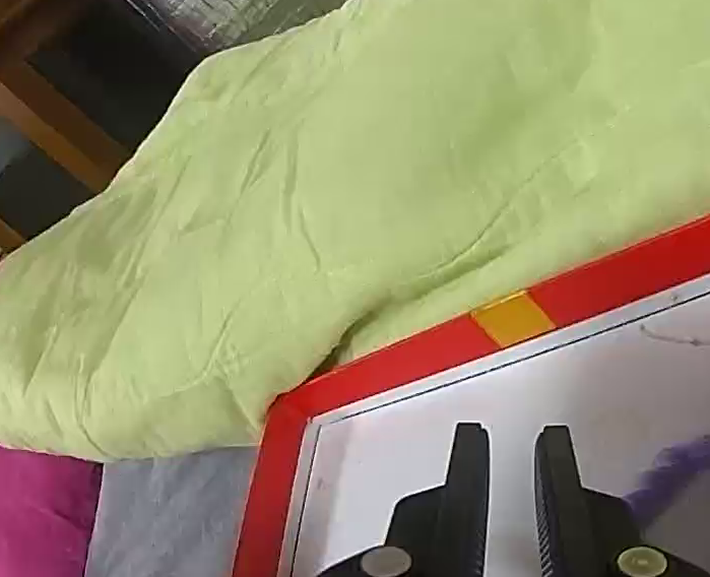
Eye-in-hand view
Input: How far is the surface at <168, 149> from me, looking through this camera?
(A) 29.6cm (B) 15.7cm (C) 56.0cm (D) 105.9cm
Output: (C) 56.0cm
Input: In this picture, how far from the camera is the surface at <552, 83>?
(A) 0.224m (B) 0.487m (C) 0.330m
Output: (A) 0.224m
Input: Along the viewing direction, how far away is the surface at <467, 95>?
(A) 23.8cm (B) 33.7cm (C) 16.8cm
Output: (A) 23.8cm
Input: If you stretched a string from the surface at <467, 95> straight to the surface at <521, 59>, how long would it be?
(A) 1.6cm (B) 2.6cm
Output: (B) 2.6cm
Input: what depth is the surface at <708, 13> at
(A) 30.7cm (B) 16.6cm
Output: (B) 16.6cm
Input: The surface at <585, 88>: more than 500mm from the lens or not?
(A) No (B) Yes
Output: (A) No
